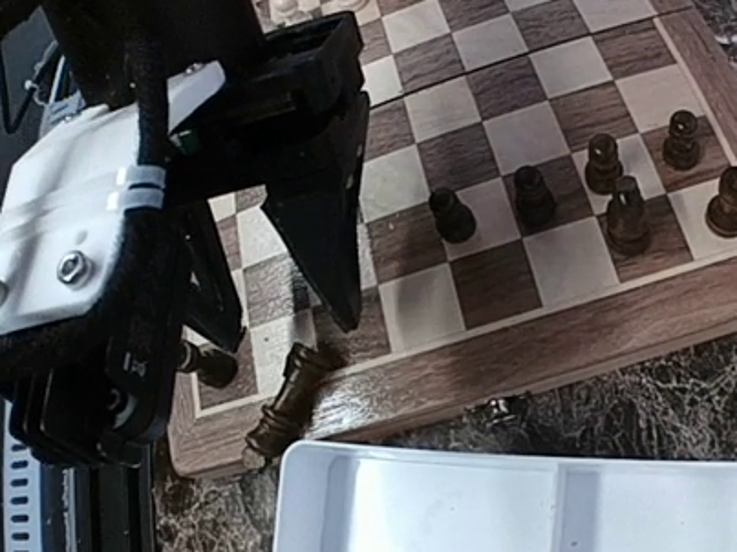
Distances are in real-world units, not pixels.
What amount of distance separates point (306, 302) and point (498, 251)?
8.3cm

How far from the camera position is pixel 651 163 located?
0.231 m

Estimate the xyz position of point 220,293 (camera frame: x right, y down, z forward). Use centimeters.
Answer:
(-5.5, 0.6, 22.9)

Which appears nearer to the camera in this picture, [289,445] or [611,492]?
[611,492]

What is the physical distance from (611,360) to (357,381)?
0.323 ft

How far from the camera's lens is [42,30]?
1.625 feet

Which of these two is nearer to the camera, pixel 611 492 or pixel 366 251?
pixel 611 492

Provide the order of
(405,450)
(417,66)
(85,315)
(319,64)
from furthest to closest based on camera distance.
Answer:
(417,66)
(405,450)
(319,64)
(85,315)

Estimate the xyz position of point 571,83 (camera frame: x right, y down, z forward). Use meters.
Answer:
(0.087, -0.086, 0.257)

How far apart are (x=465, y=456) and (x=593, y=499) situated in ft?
0.173

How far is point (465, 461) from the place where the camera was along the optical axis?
0.233m

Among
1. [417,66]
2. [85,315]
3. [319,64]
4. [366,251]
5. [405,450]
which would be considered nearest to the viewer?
[85,315]

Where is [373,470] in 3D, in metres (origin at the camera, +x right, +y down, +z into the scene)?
(0.002, 0.081, 0.253)

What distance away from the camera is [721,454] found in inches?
8.12

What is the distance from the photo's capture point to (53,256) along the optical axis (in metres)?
0.116

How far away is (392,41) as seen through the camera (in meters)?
0.300

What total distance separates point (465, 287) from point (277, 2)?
0.623ft

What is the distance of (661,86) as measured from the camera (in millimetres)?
241

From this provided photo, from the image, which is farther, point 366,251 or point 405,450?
point 366,251

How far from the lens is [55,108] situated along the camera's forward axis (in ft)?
1.424

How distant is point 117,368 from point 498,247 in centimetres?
16.8

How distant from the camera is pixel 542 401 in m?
0.240
